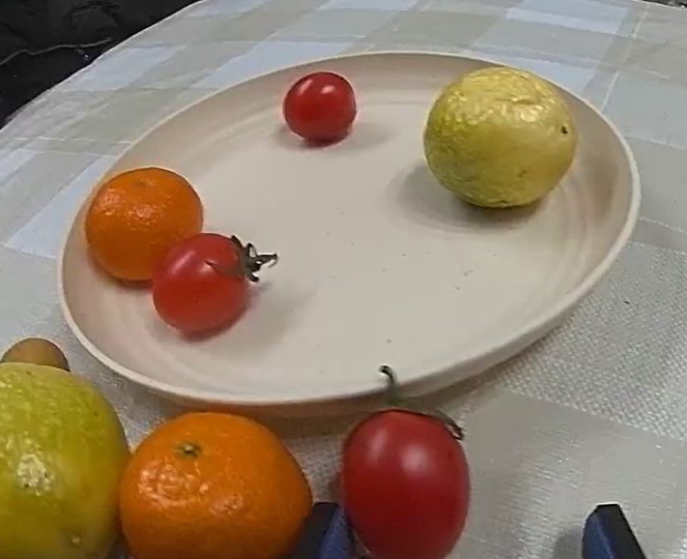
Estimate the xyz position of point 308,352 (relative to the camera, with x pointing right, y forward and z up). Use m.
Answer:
(-0.011, 0.185, -0.023)

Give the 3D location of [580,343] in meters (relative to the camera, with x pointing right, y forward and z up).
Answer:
(0.073, 0.172, -0.019)

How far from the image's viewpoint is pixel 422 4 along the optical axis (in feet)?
1.480

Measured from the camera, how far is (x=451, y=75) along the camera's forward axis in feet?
0.929

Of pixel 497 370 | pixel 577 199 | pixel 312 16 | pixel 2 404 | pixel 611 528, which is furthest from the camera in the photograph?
pixel 312 16

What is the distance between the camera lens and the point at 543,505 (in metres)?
0.136

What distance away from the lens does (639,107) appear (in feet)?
0.921

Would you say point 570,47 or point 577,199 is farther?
point 570,47

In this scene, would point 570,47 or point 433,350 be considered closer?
point 433,350

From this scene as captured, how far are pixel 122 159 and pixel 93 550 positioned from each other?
0.604 ft

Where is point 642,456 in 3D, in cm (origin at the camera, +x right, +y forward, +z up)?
(8.0, 13.9, -4.7)

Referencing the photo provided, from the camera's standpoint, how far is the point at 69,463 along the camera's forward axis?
0.397 ft

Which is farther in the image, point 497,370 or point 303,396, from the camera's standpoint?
point 497,370

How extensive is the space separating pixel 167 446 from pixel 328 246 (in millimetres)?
112

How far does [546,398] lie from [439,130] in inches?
3.95

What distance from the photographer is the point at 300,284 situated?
8.22 inches

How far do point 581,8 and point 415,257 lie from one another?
0.343 m

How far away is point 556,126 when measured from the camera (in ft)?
0.622

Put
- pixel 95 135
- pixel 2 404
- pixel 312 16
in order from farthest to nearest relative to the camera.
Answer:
pixel 312 16
pixel 95 135
pixel 2 404

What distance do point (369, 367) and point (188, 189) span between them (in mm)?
102

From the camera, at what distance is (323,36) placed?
16.40 inches

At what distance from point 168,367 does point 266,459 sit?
0.076 m

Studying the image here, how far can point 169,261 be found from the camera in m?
0.188
